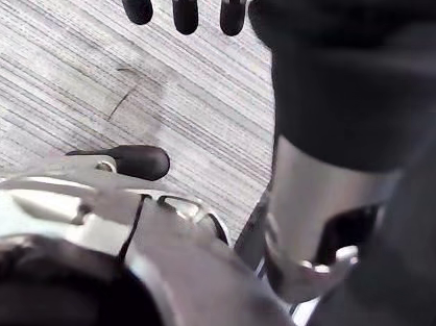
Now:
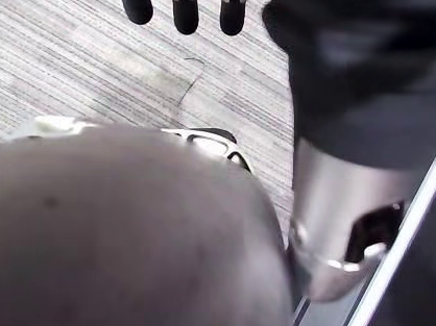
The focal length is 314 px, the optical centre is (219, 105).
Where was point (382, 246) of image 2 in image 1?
on the gripper
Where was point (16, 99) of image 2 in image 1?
out of view
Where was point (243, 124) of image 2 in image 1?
[179, 141]
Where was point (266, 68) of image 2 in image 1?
[205, 82]
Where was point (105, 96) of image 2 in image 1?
[23, 107]
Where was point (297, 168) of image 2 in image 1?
on the gripper
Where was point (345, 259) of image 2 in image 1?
on the gripper
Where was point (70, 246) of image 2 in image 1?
out of view
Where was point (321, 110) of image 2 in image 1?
on the gripper
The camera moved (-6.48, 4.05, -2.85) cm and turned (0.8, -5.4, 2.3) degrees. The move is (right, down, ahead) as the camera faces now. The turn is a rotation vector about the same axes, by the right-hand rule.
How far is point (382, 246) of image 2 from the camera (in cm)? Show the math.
In image 1: it moves with the camera, so can't triangulate
Depth: about 8.0 cm
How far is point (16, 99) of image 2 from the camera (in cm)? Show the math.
In image 1: out of view, so can't triangulate
Depth: about 58.0 cm
